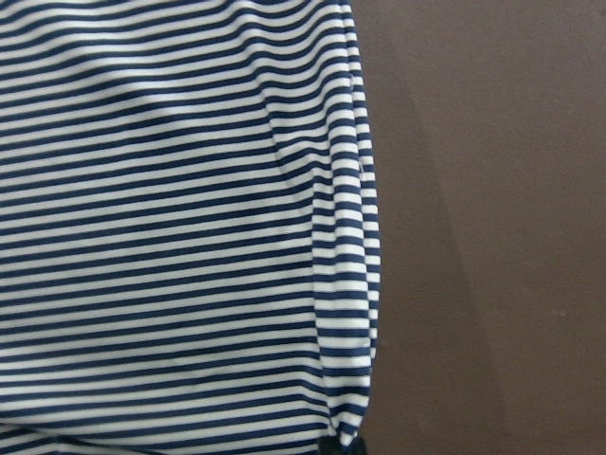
Input: Could you tell me how far apart pixel (499, 28) and pixel (462, 370) really are?
Output: around 15 cm
Input: Find the depth of pixel (79, 203).
Output: around 19 cm
Input: depth of pixel (462, 370)
Output: around 18 cm
Input: Length of the straight line joining pixel (320, 348) and pixel (101, 172)?
Output: around 12 cm
Input: Depth to pixel (499, 28), please.
Output: around 19 cm
